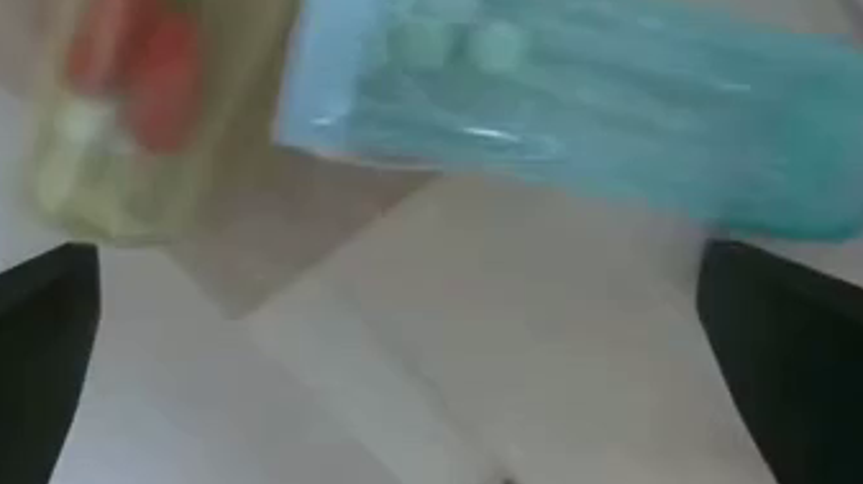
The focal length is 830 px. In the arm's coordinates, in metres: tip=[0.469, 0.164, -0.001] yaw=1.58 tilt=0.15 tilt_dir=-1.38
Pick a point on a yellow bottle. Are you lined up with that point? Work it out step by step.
Yellow bottle: pixel (144, 49)
Going straight down, the gripper lands at: (404, 249)
Error right in the image ≈ -0.032 m
Error up in the image ≈ 0.029 m
Image right, in the arm's axes = (cos(yaw), sin(yaw)) = (cos(1.58), sin(1.58)) = (-0.009, 1.000)
Image up, in the arm's axes = (-sin(yaw), cos(yaw)) = (-1.000, -0.009)
Move = error right × image right + error up × image up = -0.032 × (-0.009, 1.000) + 0.029 × (-1.000, -0.009) = (-0.029, -0.032) m
New position = tip + move = (0.469, 0.164) + (-0.029, -0.032) = (0.440, 0.132) m
Length of the move = √((-0.029)² + (-0.032)²) = 0.043 m
Lined up (within 0.02 m)? 0.043 ≥ 0.02, so no
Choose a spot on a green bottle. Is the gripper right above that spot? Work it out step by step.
Green bottle: pixel (603, 111)
Going straight down, the gripper lands at: (404, 249)
Error right in the image ≈ 0.021 m
Error up in the image ≈ 0.027 m
Image right, in the arm's axes = (cos(yaw), sin(yaw)) = (cos(1.58), sin(1.58)) = (-0.009, 1.000)
Image up, in the arm's axes = (-sin(yaw), cos(yaw)) = (-1.000, -0.009)
Move = error right × image right + error up × image up = 0.021 × (-0.009, 1.000) + 0.027 × (-1.000, -0.009) = (-0.027, 0.021) m
New position = tip + move = (0.469, 0.164) + (-0.027, 0.021) = (0.442, 0.185) m
Length of the move = √((-0.027)² + 0.021²) = 0.034 m
Lined up (within 0.02 m)? 0.034 ≥ 0.02, so no
